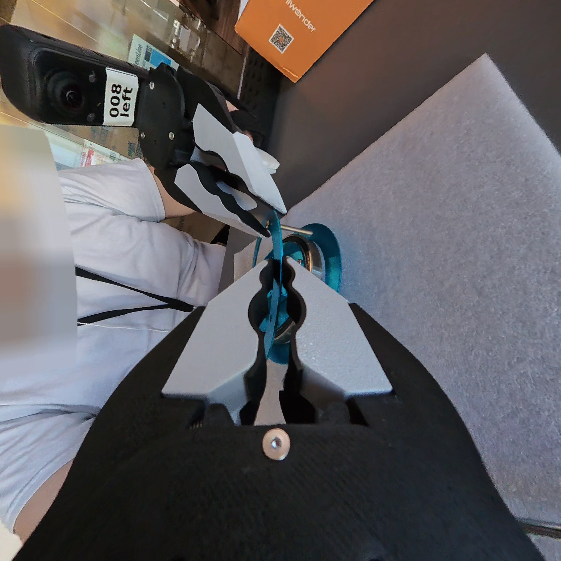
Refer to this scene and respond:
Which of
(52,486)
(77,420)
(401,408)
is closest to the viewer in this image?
(401,408)

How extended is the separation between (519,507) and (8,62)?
323 mm

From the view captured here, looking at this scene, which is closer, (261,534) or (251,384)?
(261,534)

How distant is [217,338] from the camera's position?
8.1 cm

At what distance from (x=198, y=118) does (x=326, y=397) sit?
8.05 inches

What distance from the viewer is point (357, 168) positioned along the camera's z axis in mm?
190

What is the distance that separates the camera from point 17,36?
0.406 ft

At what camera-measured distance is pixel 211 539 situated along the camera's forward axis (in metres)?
0.04

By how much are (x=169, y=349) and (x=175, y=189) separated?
18.1 cm

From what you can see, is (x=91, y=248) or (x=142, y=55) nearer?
(x=91, y=248)

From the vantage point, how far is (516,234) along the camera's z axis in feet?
0.35

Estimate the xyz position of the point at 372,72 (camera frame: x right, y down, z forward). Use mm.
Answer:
(78, -177, 200)

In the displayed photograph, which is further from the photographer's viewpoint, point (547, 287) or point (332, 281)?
point (332, 281)

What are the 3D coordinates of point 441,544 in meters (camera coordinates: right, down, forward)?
(0.026, 0.043, 0.038)

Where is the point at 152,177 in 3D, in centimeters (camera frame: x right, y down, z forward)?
(-22.9, -18.3, 42.0)

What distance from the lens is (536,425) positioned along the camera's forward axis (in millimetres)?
92

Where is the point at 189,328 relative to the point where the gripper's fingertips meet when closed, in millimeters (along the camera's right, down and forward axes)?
(-31, 30, -68)

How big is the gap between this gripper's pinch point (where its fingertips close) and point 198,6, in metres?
5.68

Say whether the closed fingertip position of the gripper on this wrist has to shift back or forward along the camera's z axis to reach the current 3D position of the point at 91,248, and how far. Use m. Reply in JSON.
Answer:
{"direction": "forward", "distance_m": 0.194}

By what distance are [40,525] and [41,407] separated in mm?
377

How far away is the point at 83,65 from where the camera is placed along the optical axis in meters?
0.15

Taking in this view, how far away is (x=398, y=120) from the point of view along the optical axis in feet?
0.56

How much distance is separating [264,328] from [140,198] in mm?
368

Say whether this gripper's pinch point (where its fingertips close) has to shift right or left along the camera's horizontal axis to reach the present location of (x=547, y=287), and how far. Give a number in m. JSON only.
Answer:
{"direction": "right", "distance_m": 0.112}

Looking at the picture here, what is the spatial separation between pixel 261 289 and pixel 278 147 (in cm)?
26.4

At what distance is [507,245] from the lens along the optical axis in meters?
0.11

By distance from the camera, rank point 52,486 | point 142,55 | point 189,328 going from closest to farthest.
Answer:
1. point 189,328
2. point 52,486
3. point 142,55
